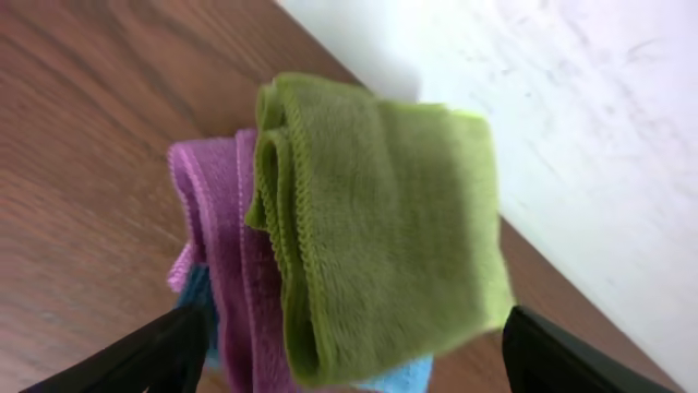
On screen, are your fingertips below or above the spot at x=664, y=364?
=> above
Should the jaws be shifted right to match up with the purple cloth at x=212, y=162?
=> nope
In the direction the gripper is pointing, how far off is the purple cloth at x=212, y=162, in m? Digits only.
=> 0.075
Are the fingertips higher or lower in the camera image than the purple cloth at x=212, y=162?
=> lower
